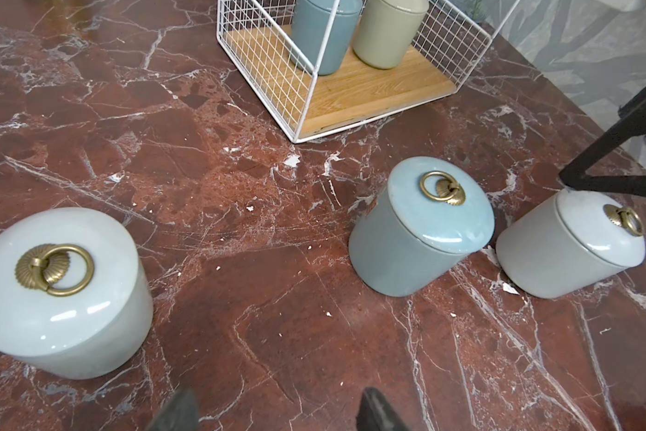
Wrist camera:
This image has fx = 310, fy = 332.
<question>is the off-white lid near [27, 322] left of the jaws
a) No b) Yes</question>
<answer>b</answer>
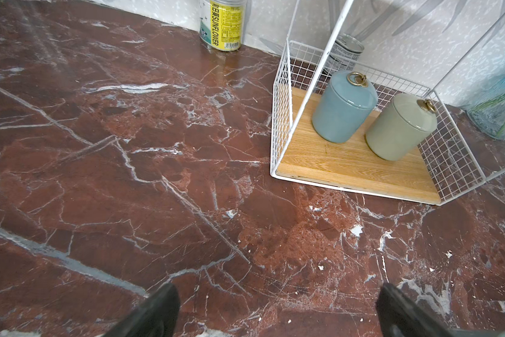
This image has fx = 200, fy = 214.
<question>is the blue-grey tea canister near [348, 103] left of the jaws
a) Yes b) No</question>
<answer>b</answer>
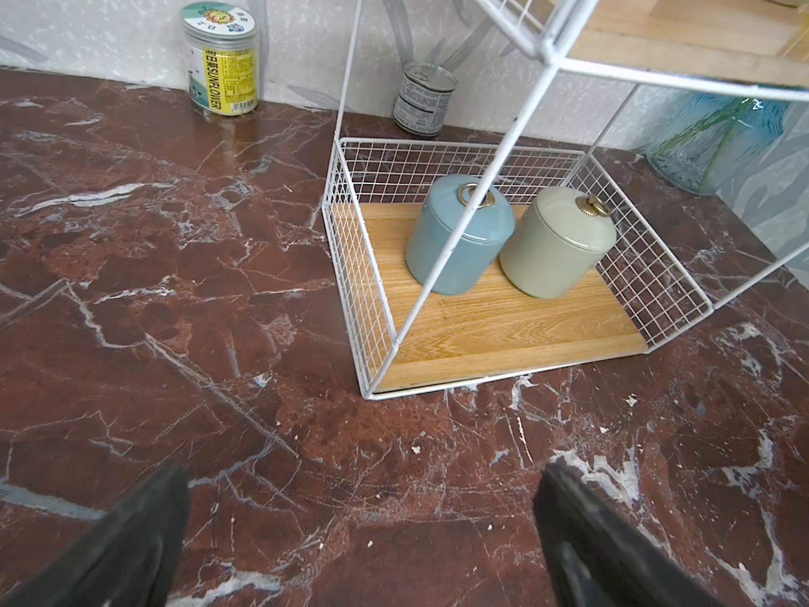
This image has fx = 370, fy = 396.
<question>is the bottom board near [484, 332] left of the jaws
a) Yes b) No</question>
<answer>b</answer>
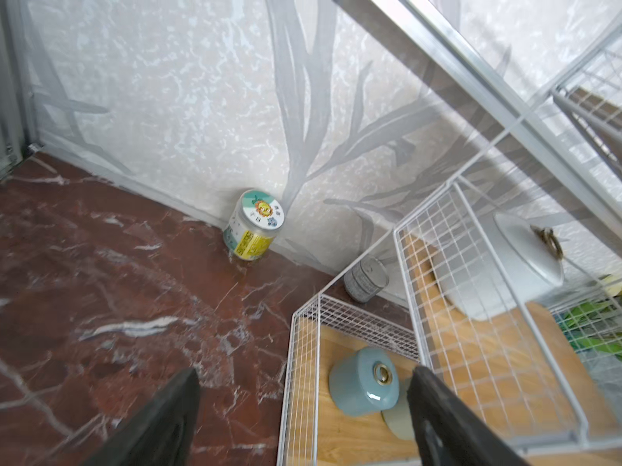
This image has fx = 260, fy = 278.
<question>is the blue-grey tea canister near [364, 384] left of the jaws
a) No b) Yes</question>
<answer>a</answer>
